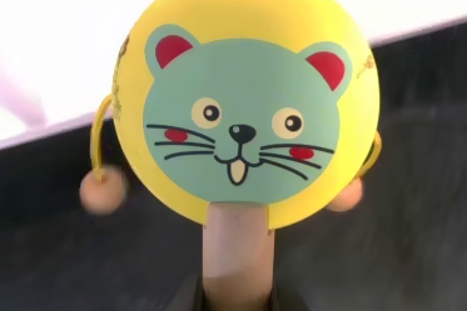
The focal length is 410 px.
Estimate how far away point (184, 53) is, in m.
0.070
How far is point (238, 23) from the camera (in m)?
0.068
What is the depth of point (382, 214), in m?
0.268
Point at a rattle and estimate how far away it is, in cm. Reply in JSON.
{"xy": [243, 104], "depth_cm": 7.0}
